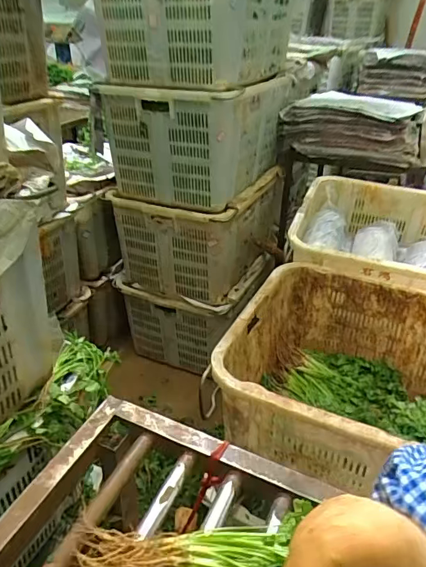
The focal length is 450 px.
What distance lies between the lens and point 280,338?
115.4cm

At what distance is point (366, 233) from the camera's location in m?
1.411

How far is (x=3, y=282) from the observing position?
1.999 feet

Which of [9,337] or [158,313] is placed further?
[158,313]

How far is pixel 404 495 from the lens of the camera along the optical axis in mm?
291

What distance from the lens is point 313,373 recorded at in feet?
3.657

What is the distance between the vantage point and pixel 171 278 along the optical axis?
1.570 meters

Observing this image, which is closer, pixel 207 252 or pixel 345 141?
pixel 207 252

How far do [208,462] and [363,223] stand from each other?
1.197m

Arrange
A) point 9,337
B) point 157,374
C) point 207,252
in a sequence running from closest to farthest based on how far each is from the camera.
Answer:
point 9,337
point 207,252
point 157,374

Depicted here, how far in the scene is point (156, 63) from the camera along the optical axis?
4.291 ft

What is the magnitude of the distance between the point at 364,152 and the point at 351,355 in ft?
2.713

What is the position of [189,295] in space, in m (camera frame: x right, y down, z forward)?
(-0.085, 0.043, 1.591)

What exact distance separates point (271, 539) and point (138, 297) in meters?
1.341

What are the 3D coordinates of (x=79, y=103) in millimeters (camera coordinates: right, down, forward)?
(-694, -937, 2323)

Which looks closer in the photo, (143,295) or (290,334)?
(290,334)

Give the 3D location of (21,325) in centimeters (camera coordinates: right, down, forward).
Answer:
(-29.7, 6.6, 69.1)

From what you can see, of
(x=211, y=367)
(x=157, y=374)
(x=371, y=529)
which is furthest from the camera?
(x=157, y=374)

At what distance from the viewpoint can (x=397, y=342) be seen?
1094mm

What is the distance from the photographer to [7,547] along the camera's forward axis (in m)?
0.444

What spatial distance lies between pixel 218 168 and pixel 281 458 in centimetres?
88.3

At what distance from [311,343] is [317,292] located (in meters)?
0.164

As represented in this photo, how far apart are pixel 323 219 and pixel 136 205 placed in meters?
0.613
